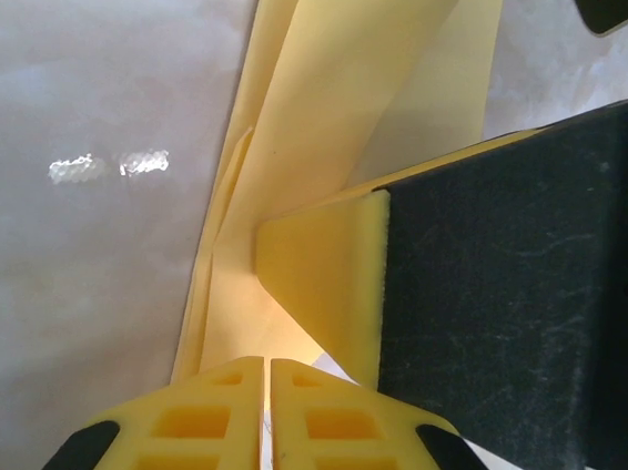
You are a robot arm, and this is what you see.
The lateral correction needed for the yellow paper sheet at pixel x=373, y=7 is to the right.
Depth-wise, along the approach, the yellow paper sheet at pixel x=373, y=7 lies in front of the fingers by six centimetres.
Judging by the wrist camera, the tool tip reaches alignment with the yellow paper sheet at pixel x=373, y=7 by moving up.
